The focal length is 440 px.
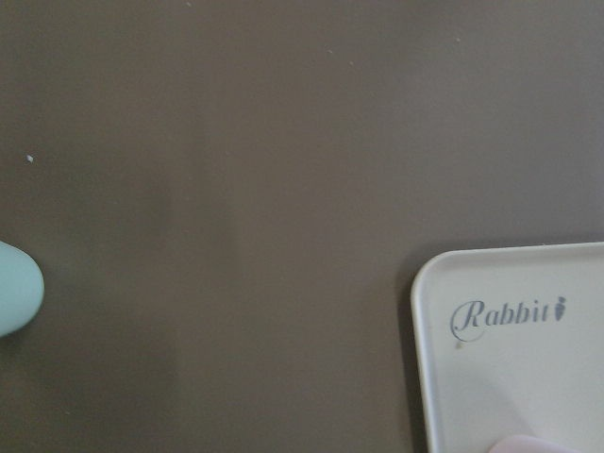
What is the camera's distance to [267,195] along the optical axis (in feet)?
1.025

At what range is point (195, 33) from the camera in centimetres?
32.4

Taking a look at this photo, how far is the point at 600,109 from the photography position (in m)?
0.342

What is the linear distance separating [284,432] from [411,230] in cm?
16.4

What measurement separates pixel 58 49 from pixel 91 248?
14.7 centimetres

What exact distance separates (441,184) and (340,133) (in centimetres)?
8.3

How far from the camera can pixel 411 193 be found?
0.321 m

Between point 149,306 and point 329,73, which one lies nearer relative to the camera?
point 149,306

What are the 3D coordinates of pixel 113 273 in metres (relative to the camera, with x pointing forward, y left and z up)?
(0.298, 0.128, -0.030)

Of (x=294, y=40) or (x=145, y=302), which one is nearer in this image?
(x=145, y=302)

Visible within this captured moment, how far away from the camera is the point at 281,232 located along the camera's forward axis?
12.20 inches

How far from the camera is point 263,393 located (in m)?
0.295

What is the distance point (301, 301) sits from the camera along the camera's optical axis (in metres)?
0.305

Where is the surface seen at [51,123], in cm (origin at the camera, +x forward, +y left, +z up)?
(30.7, 17.6, 7.4)

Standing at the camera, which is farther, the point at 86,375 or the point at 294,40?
the point at 294,40

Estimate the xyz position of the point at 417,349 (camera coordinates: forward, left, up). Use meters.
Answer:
(0.296, -0.078, -0.081)

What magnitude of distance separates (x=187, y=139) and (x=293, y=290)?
0.131 meters

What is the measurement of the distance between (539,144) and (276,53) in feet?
0.693

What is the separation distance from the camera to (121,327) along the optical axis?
293 mm

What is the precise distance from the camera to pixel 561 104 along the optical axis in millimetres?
340

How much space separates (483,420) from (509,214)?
14.7 centimetres
